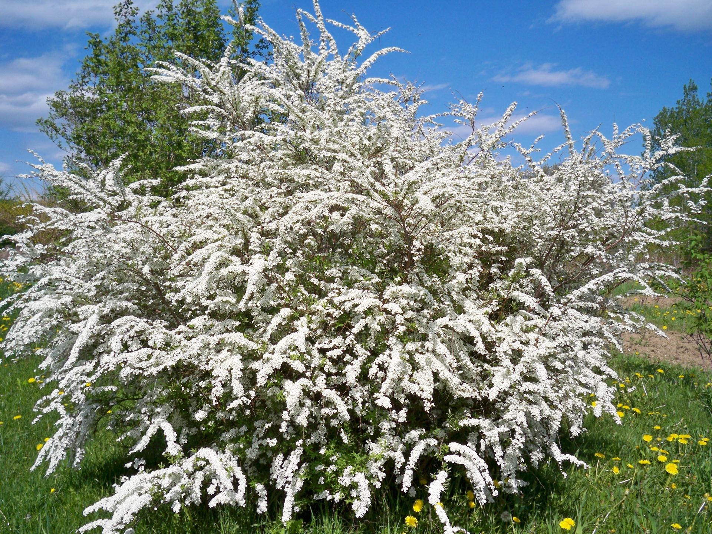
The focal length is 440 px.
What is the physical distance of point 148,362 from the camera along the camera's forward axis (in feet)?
8.86

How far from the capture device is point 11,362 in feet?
19.8

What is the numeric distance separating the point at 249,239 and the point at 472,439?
2.11 m

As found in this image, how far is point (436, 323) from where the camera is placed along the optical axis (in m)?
2.88

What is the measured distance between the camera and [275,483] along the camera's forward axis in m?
3.02

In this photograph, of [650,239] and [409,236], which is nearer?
[409,236]

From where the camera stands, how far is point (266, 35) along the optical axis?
17.0 feet

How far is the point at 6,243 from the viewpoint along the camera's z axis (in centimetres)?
1232

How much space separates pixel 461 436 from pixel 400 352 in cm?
90

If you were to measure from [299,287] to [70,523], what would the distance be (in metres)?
2.23

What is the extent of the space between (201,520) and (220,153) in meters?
3.73

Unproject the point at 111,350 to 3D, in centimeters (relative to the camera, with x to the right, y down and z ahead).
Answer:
(-175, 60, 314)

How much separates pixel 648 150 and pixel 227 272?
4.25m

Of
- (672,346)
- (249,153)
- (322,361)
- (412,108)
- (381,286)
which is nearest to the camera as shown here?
(322,361)

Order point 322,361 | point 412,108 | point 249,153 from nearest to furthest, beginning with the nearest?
point 322,361
point 249,153
point 412,108

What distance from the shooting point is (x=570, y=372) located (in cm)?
307

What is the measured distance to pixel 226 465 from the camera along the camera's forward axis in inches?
106

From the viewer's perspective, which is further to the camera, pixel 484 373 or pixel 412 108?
pixel 412 108

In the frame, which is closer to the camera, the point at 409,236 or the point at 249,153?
the point at 409,236

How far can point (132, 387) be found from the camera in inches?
145

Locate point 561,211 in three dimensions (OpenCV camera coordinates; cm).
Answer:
(183, -50, 391)

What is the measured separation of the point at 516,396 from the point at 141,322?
100 inches

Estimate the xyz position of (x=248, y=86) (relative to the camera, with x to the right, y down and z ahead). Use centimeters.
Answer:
(-108, -180, 437)
